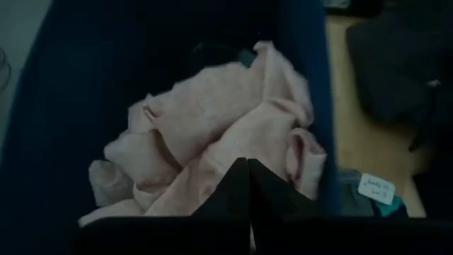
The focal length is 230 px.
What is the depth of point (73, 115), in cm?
26.0
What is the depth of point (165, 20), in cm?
34.8
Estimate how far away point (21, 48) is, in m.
1.790
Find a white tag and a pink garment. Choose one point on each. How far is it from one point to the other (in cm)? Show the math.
White tag: pixel (376, 188), depth ≈ 35.3 cm
Pink garment: pixel (233, 114), depth ≈ 20.3 cm
Gap in the image plane ≈ 24.9 cm
Depth gap = 35.3 - 20.3 = 15.0 cm
Distance = √(gap in the image plane² + depth gap²) = √(24.9² + 15.0²) = 29.1 cm
